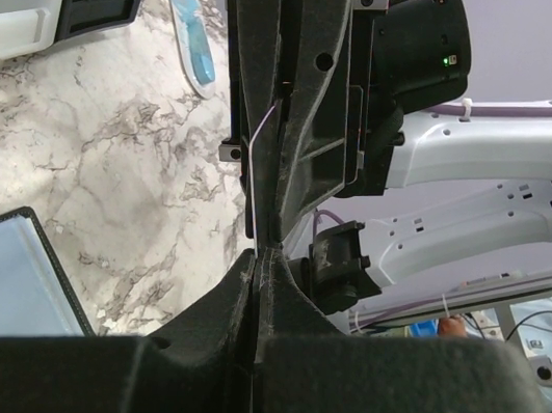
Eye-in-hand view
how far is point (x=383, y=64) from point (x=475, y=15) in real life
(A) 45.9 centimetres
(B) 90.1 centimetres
A
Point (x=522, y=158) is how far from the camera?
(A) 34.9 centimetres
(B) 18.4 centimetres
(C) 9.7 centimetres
A
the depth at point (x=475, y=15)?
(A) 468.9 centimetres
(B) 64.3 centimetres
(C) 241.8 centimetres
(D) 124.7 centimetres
B
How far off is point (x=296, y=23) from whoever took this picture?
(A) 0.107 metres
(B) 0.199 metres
B
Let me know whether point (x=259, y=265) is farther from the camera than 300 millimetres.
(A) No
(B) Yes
A
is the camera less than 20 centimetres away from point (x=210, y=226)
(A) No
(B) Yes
A
